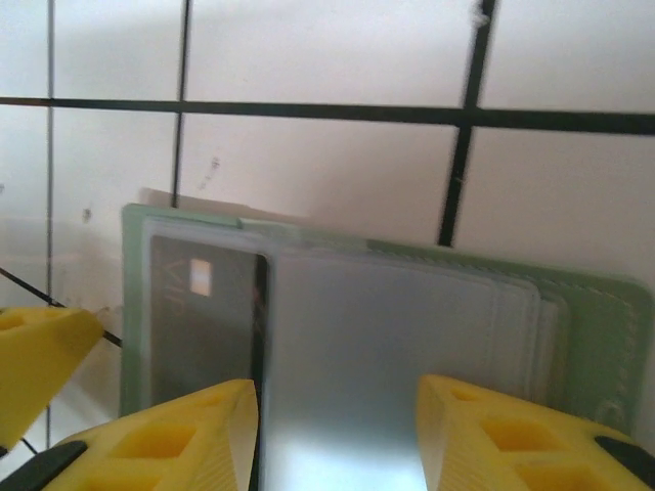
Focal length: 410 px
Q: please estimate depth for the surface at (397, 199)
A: About 0.099 m
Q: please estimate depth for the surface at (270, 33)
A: About 0.116 m
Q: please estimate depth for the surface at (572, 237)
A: About 0.079 m
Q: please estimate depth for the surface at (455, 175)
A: About 0.090 m
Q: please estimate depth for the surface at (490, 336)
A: About 0.086 m
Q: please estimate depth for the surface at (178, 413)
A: About 0.073 m
